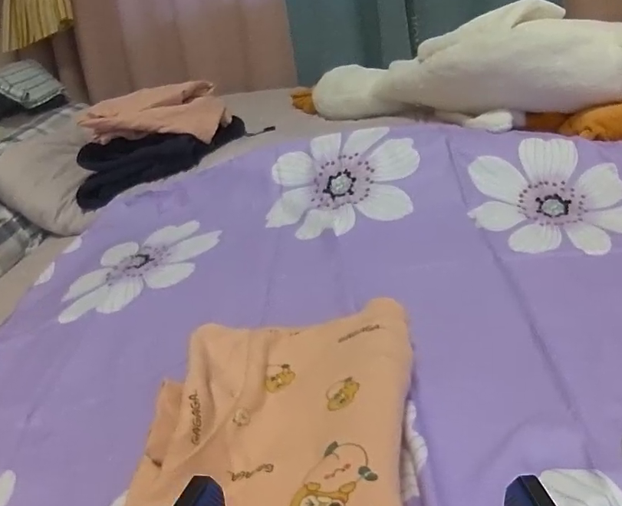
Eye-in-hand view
pixel (488, 219) depth estimate: 55cm.
pixel (530, 262) depth estimate: 45cm.
pixel (544, 59) depth estimate: 61cm.
